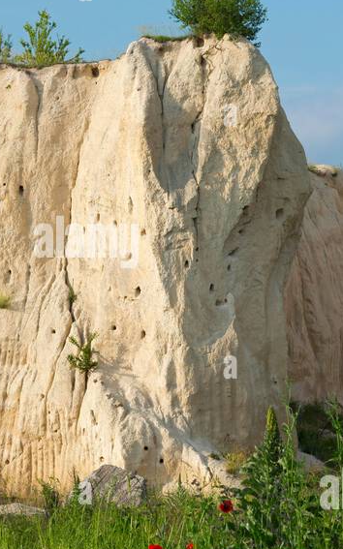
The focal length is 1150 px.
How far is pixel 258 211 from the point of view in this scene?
16012 mm

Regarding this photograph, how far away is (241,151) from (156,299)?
7.92 feet

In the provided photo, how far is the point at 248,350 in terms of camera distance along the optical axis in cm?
1560

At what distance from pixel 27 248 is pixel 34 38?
8.95 m

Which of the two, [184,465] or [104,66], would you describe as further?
[104,66]

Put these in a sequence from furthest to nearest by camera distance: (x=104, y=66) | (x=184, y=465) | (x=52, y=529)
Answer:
(x=104, y=66), (x=184, y=465), (x=52, y=529)

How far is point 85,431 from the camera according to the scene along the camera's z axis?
15177mm

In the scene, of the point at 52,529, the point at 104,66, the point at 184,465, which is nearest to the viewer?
the point at 52,529

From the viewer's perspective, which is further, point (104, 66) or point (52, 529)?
point (104, 66)

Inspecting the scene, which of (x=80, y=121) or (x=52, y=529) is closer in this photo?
(x=52, y=529)

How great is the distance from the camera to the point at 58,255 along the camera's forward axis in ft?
54.4

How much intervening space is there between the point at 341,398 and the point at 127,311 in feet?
28.4

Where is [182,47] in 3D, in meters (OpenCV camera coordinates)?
(0.15, -3.25, 16.52)

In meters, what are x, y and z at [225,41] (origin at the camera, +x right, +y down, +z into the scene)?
(0.76, -3.32, 16.42)

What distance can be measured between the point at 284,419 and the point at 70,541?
7646mm

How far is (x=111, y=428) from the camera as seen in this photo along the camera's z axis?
14.7 metres

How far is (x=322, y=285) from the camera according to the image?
913 inches

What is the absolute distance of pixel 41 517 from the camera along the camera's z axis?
1173 cm

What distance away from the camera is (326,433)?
19.0 meters

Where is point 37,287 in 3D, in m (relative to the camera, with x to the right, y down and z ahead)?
(-1.93, 0.18, 16.45)

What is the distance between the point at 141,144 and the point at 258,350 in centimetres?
323

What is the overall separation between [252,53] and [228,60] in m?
0.35

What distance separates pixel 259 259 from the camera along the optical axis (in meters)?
15.9
